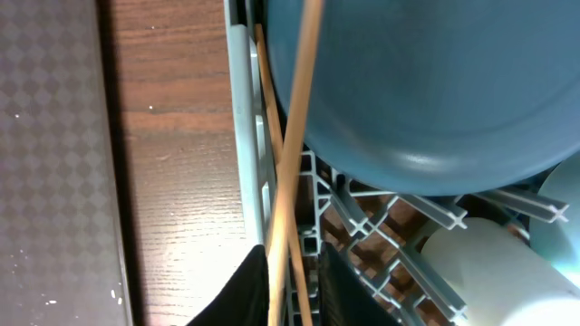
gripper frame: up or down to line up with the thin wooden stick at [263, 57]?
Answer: The gripper should go up.
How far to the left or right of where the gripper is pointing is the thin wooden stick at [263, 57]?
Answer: Looks like 1.4 cm to the left.
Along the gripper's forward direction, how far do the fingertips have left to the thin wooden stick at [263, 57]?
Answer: 10.1 cm or so.
